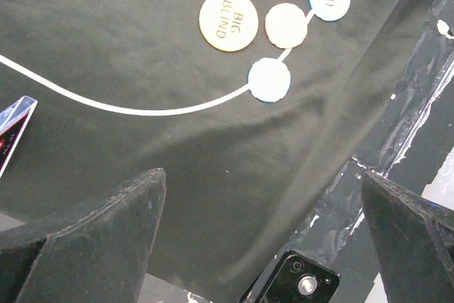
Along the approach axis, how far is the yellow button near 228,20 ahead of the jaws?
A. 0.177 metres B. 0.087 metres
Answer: A
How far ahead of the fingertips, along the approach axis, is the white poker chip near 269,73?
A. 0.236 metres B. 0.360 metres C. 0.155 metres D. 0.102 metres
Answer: C
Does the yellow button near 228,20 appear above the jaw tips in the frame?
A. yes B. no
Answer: A
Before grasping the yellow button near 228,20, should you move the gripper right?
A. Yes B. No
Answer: B
